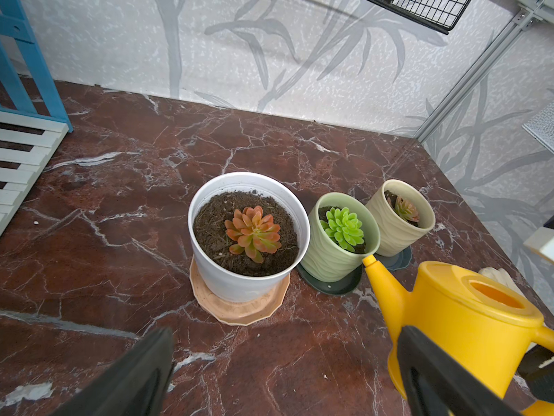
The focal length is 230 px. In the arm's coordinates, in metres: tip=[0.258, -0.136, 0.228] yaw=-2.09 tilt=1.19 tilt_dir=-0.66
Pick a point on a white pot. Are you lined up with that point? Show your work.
White pot: at (234, 288)
Going straight down, the gripper lands at: (216, 388)
Error right in the image ≈ -0.006 m, after correcting for the viewing angle (in raw pixels, the point is right of the landing spot)
Error up in the image ≈ 0.068 m
Image right, in the arm's axes = (cos(yaw), sin(yaw)) = (cos(-2.09), sin(-2.09)) = (-0.496, -0.868)
Image up, in the arm's axes = (-sin(yaw), cos(yaw)) = (0.868, -0.496)
Move = error right × image right + error up × image up = -0.006 × (-0.496, -0.868) + 0.068 × (0.868, -0.496) = (0.062, -0.029) m
Target = tip + move = (0.258, -0.136) + (0.062, -0.029) = (0.320, -0.165) m
Distance to move = √(0.062² + (-0.029)²) = 0.068 m
Lined up (within 0.02 m)? 0.068 ≥ 0.02, so no
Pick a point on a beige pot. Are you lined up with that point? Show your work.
Beige pot: at (399, 231)
Going straight down, the gripper lands at: (216, 388)
Error right in the image ≈ 0.246 m
Error up in the image ≈ 0.191 m
Image right, in the arm's axes = (cos(yaw), sin(yaw)) = (cos(-2.09), sin(-2.09)) = (-0.496, -0.868)
Image up, in the arm's axes = (-sin(yaw), cos(yaw)) = (0.868, -0.496)
Move = error right × image right + error up × image up = 0.246 × (-0.496, -0.868) + 0.191 × (0.868, -0.496) = (0.044, -0.308) m
Target = tip + move = (0.258, -0.136) + (0.044, -0.308) = (0.302, -0.444) m
Distance to move = √(0.044² + (-0.308)²) = 0.311 m
Lined up (within 0.02 m)? 0.311 ≥ 0.02, so no
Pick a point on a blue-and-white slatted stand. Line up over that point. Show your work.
Blue-and-white slatted stand: at (8, 23)
Going straight down, the gripper lands at: (216, 388)
Error right in the image ≈ -0.302 m
Error up in the image ≈ 0.296 m
Image right, in the arm's axes = (cos(yaw), sin(yaw)) = (cos(-2.09), sin(-2.09)) = (-0.496, -0.868)
Image up, in the arm's axes = (-sin(yaw), cos(yaw)) = (0.868, -0.496)
Move = error right × image right + error up × image up = -0.302 × (-0.496, -0.868) + 0.296 × (0.868, -0.496) = (0.407, 0.115) m
Target = tip + move = (0.258, -0.136) + (0.407, 0.115) = (0.665, -0.021) m
Distance to move = √(0.407² + 0.115²) = 0.423 m
Lined up before moving (within 0.02 m)? 0.423 ≥ 0.02, so no
